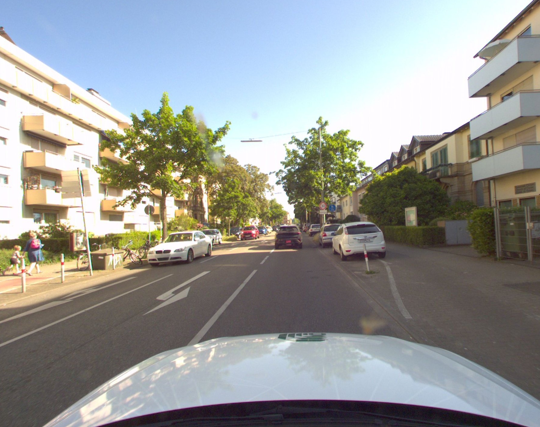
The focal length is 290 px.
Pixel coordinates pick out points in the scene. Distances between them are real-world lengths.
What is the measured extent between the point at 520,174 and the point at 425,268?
13.5 m

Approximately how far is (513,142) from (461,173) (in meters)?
4.81

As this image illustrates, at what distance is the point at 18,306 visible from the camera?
7446 millimetres

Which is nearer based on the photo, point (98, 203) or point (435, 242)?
point (435, 242)

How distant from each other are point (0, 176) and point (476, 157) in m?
31.8

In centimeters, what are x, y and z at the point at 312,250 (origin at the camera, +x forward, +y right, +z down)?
(1659, 252, 210)

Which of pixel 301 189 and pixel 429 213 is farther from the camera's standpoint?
pixel 301 189

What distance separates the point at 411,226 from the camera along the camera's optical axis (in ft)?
49.8

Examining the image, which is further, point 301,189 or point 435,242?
point 301,189

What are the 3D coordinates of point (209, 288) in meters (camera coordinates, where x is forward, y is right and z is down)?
(7.37, -1.45, 1.83)

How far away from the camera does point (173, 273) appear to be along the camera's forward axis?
10.7 meters

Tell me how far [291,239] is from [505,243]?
11.4 m

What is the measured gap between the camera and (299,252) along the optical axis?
15.6 m

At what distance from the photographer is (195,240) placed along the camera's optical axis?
1489 cm

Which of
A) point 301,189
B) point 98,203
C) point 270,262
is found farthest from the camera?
point 98,203

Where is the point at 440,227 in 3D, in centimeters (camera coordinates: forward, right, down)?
(1319, 814, 63)

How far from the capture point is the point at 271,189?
197 feet

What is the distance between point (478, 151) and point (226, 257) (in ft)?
62.0

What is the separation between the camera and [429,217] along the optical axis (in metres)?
18.0

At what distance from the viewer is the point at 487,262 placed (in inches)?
313

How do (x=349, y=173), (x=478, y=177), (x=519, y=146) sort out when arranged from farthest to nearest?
(x=349, y=173)
(x=478, y=177)
(x=519, y=146)

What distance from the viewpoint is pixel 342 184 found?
27.5m

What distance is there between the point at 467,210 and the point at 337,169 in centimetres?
1108
